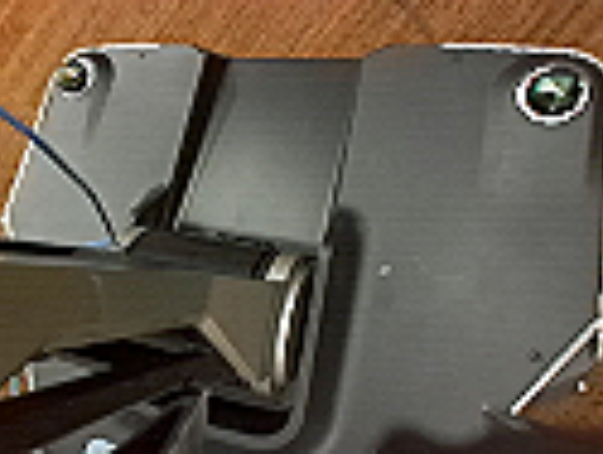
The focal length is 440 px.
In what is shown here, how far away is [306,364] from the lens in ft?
1.22

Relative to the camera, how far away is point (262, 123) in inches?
20.31

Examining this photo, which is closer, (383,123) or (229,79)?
(383,123)

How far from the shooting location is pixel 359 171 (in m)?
0.44

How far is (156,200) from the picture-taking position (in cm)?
48.0

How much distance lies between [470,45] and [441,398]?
0.34 meters

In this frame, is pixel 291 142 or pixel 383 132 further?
pixel 291 142

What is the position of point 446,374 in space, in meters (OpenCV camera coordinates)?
(0.124, 0.127, 0.383)

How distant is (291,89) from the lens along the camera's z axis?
52.3 cm

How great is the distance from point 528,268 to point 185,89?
0.41m

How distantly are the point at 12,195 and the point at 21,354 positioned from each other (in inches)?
19.19

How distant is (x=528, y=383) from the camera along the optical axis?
1.220ft

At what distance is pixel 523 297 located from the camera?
1.274 feet

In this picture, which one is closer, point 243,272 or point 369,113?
point 243,272

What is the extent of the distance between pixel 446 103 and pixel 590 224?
0.550 ft

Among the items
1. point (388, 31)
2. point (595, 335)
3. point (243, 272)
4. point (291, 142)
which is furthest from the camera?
point (388, 31)

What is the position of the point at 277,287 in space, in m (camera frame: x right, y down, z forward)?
(-0.018, 0.045, 0.327)

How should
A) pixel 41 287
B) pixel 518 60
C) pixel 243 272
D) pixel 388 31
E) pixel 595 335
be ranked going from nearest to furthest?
pixel 41 287, pixel 243 272, pixel 595 335, pixel 518 60, pixel 388 31

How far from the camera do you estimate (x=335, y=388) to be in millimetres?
389

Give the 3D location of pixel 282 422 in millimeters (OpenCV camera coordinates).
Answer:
(-17, 168, 374)

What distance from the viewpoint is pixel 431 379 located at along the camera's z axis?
1.258 ft

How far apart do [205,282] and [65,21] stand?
3.002 ft

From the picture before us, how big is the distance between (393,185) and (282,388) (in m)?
0.21
